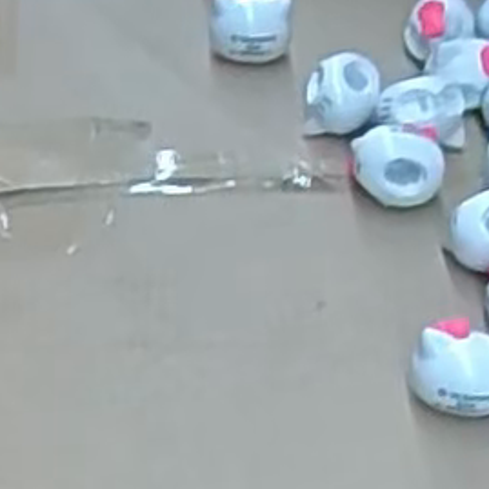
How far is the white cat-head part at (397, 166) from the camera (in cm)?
35.4
